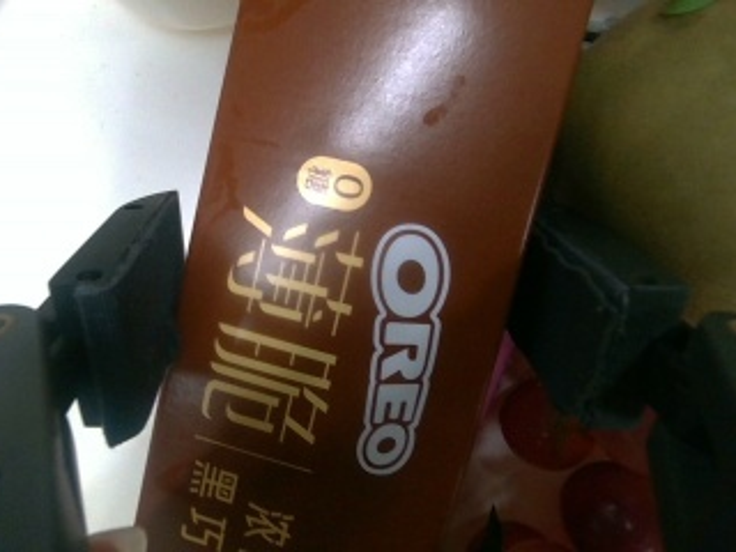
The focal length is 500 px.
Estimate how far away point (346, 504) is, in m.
0.09
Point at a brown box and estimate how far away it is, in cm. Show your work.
Pixel: (373, 277)
Endpoints: (192, 236), (507, 305)
Size in pixels = √((507 − 192)² + (305 − 236)²) = 322 px
Physical size ≈ 5.9 cm
Distance from the camera = focal length × physical size / size in pixels = 500 × 5.9 / 322 = 9.2 cm
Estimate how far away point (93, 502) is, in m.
0.14
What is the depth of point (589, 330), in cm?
7.6
